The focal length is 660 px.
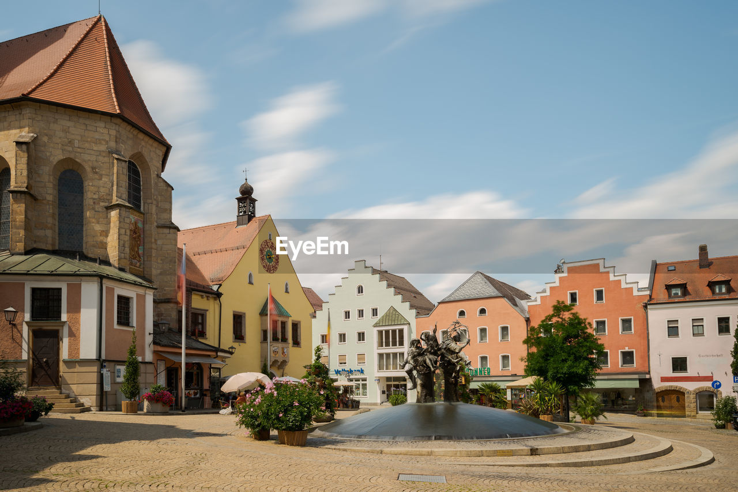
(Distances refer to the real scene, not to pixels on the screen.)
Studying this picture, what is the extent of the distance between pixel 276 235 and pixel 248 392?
41788 millimetres

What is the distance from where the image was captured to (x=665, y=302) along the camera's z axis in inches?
1944

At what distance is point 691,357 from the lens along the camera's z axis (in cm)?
4753

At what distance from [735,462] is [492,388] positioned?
17816 mm

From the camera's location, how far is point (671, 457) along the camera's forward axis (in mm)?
17188

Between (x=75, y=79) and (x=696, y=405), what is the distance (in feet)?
152

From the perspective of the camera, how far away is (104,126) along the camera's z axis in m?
38.4

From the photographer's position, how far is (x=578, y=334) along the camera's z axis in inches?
1318

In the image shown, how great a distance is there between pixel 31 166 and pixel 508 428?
1153 inches

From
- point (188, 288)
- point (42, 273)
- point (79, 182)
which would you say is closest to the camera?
point (42, 273)

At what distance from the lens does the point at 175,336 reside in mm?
41812

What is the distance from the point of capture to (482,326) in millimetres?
57500

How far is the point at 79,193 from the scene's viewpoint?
37594 millimetres

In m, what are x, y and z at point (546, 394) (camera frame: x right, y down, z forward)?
(7.66, 6.44, 28.73)

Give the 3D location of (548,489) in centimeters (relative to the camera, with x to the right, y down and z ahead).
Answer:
(306, 417, 1136)

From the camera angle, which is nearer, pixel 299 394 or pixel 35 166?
pixel 299 394

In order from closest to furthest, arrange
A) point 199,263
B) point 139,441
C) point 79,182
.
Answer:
1. point 139,441
2. point 79,182
3. point 199,263

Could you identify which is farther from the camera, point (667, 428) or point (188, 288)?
point (188, 288)

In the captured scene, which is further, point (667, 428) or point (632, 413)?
point (632, 413)

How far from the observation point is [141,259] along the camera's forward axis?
3994 cm

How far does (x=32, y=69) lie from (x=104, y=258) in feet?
42.8

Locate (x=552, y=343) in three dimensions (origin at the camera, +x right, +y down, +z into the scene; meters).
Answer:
(9.18, 4.87, 33.34)

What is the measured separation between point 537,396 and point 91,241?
25175 millimetres
